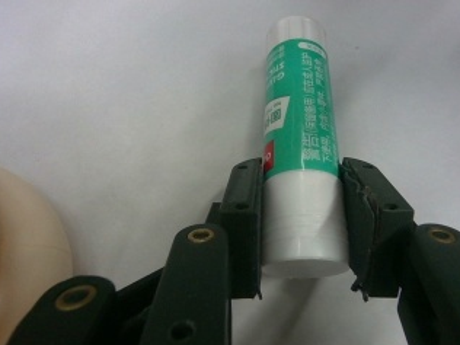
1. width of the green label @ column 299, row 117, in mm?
20 millimetres
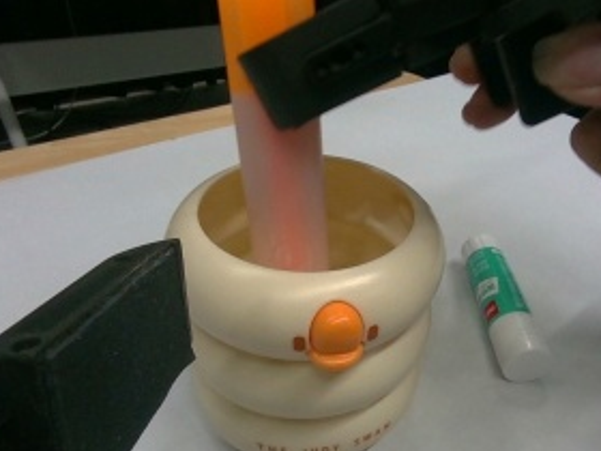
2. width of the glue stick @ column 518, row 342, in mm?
25 millimetres
